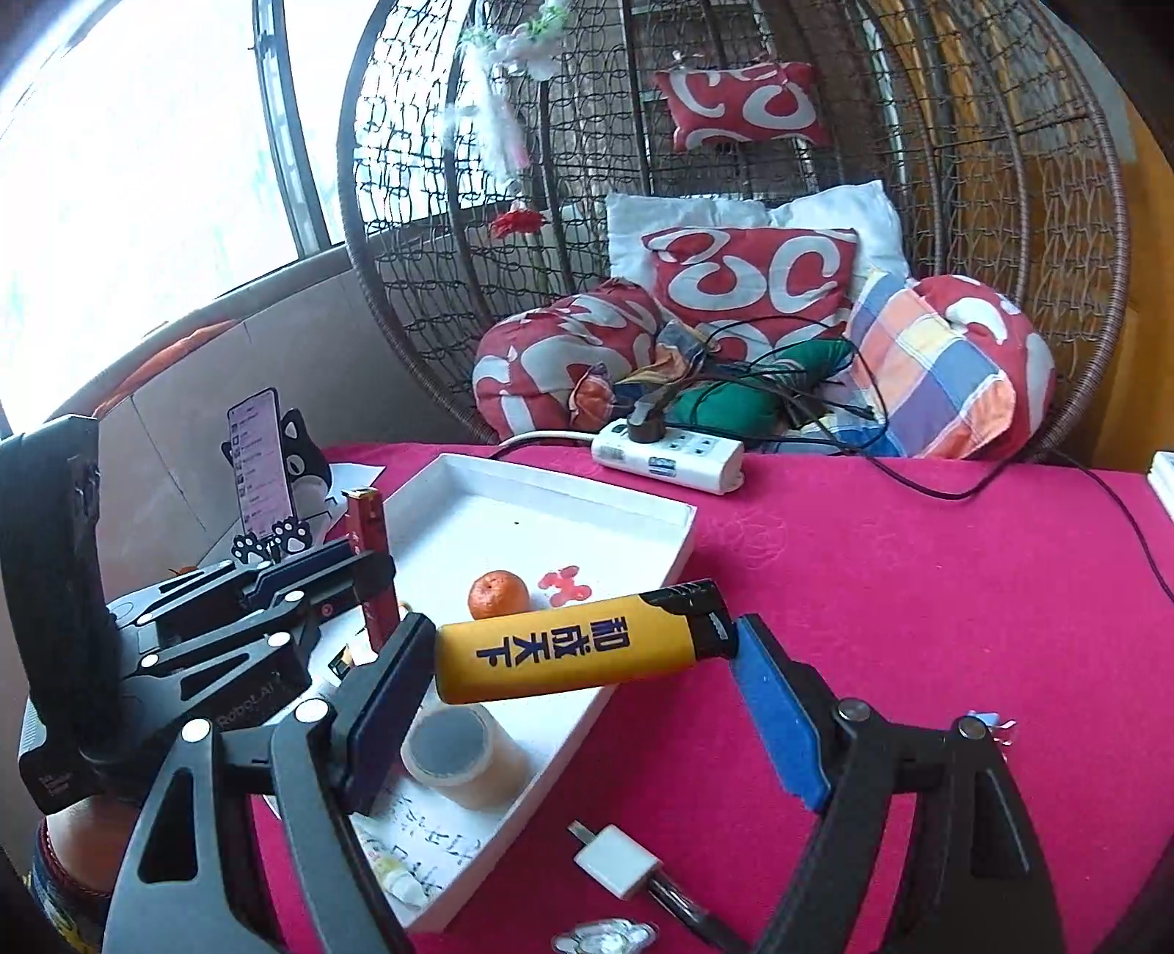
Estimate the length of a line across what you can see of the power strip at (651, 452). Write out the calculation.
Real size ≈ 13.5 cm
Endpoints: (591, 441), (742, 470)
Size in the image = √((742 - 591)² + (470 - 441)²) = 154 px
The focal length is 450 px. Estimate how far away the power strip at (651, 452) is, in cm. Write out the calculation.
Depth = focal length × real size / size in the image = 450 × 13.5 / 154 = 39.4 cm
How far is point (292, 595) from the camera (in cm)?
13.4
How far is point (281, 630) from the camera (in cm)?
11.9
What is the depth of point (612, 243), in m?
0.777
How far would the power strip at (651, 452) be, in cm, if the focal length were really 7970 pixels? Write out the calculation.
Depth = focal length × real size / size in the image = 7970 × 13.5 / 154 = 698.7 cm
